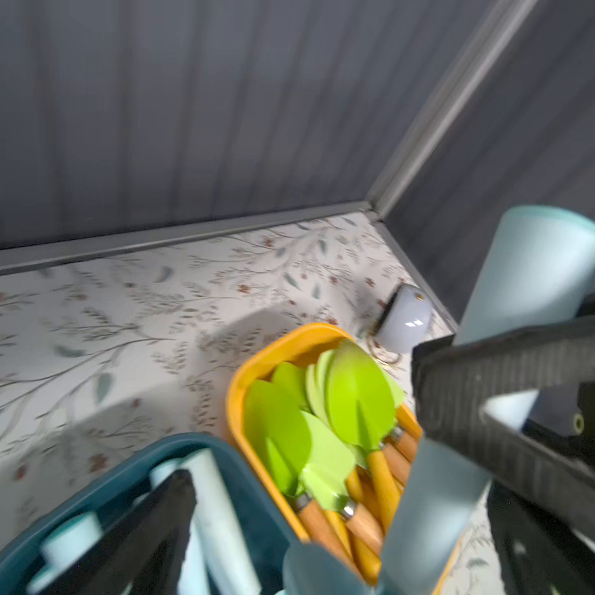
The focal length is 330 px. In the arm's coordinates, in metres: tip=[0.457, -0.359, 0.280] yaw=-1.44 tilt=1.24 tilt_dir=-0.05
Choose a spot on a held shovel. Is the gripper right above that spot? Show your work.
Held shovel: at (527, 278)
Spot straight below the gripper: (207, 558)
Offset right in the image ≈ 0.011 m
Offset up in the image ≈ 0.025 m
Image right, in the arm's axes = (cos(yaw), sin(yaw)) = (cos(-1.44), sin(-1.44)) = (0.130, -0.991)
Image up, in the arm's axes = (-sin(yaw), cos(yaw)) = (0.991, 0.130)
Move = offset right × image right + offset up × image up = 0.011 × (0.130, -0.991) + 0.025 × (0.991, 0.130) = (0.026, -0.008) m
Target = tip + move = (0.457, -0.359) + (0.026, -0.008) = (0.483, -0.367) m
Distance to move = √(0.026² + (-0.008)²) = 0.027 m
Lined up (within 0.02 m)? 0.027 ≥ 0.02, so no
